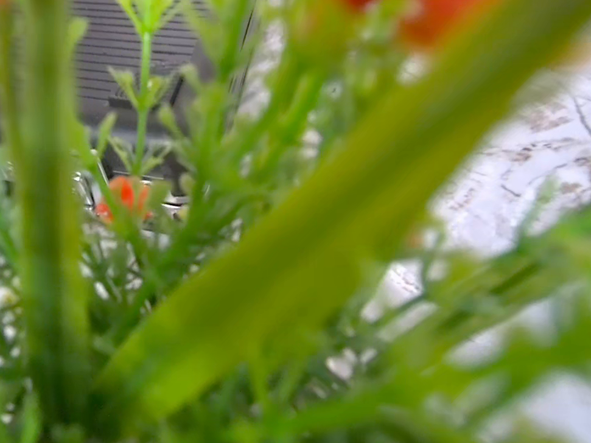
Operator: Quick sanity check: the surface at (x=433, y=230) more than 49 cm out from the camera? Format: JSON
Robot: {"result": false}
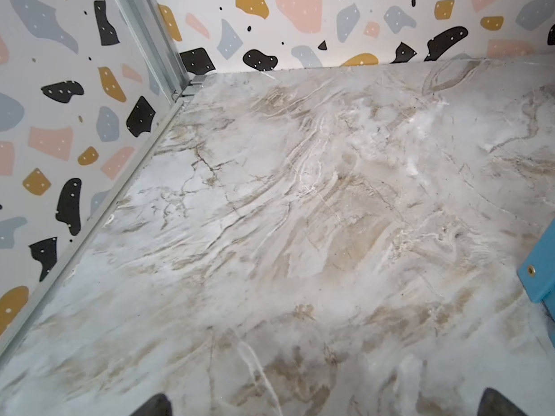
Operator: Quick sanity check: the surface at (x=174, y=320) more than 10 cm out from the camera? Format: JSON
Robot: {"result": true}
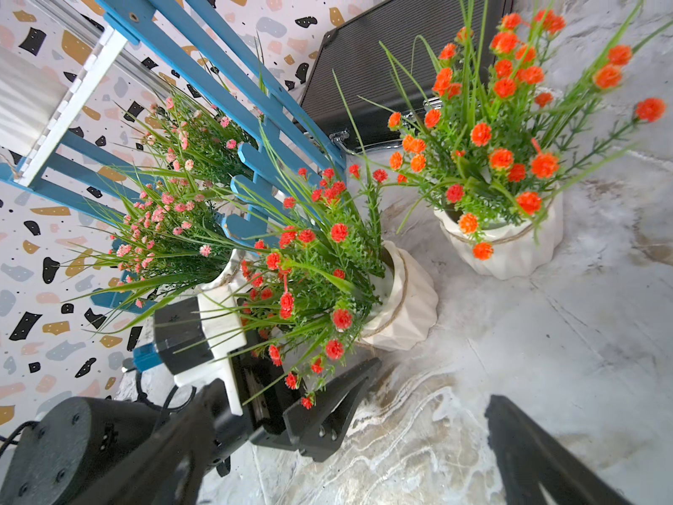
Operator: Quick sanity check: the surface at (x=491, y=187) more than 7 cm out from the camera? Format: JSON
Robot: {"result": true}
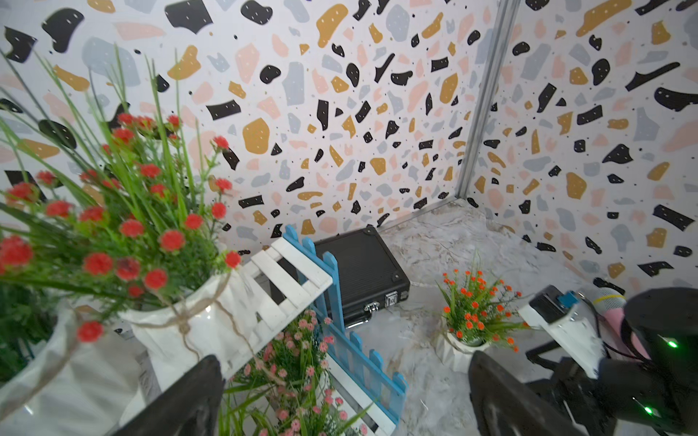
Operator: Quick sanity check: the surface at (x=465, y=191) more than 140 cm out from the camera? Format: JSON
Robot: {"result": false}
